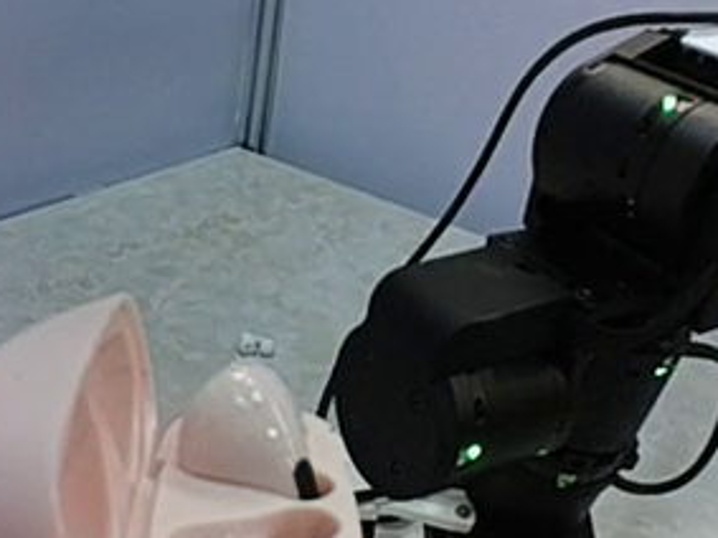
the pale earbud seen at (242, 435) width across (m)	0.013
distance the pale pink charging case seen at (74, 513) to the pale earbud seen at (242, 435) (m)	0.021
